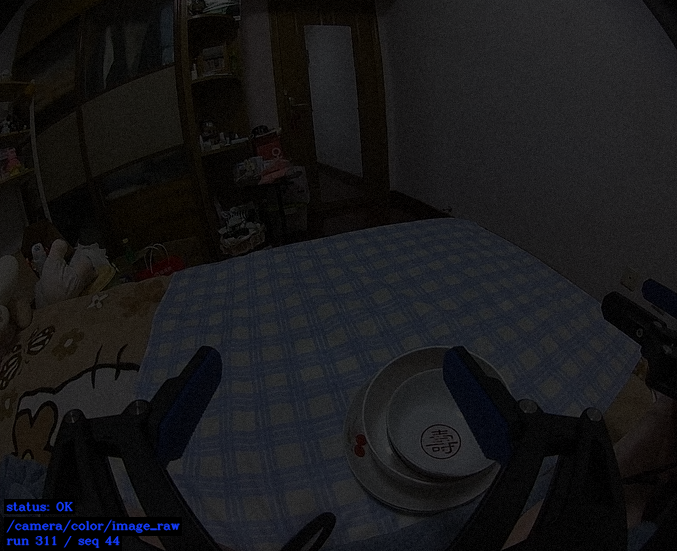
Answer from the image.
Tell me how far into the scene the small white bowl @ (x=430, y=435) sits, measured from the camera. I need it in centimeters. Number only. 22.0
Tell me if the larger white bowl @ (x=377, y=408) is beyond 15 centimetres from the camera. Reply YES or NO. YES
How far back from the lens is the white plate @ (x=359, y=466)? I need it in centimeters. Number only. 22.6
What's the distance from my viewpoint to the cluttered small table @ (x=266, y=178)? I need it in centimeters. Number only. 128.2
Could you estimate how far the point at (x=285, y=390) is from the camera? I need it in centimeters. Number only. 32.9
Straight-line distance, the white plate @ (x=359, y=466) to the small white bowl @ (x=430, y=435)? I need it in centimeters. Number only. 7.8
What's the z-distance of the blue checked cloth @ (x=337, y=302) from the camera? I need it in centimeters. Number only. 46.6
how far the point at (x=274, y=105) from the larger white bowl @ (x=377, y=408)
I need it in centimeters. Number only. 212.3
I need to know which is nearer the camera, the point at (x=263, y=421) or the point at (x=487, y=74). point at (x=263, y=421)
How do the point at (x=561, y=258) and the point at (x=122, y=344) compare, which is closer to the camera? point at (x=122, y=344)
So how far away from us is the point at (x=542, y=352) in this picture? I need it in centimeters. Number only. 31.1
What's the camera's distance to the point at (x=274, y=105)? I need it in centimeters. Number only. 173.8
